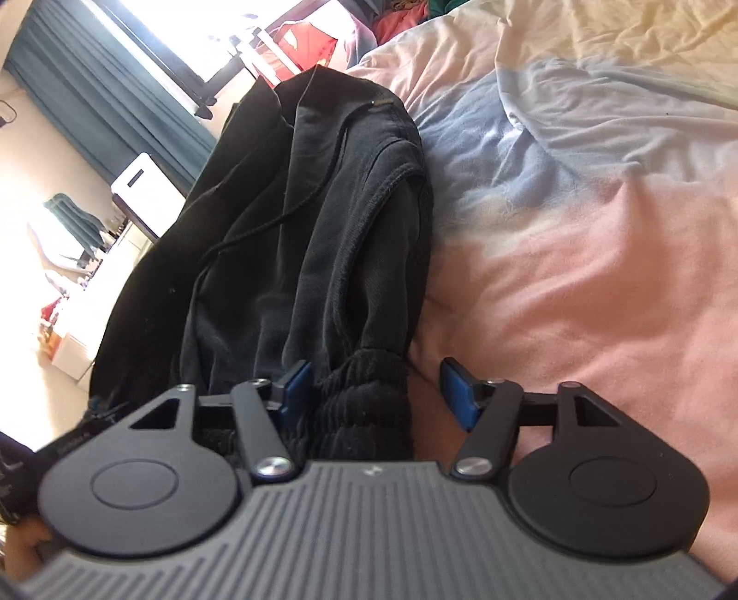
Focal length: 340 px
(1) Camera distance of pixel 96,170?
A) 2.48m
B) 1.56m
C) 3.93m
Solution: B)
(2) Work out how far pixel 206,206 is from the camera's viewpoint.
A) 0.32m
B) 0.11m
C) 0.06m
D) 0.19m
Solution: A)
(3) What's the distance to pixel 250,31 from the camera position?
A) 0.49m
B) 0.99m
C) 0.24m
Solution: B)
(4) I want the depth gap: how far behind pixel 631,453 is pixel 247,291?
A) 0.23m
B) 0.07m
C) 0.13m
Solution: A)
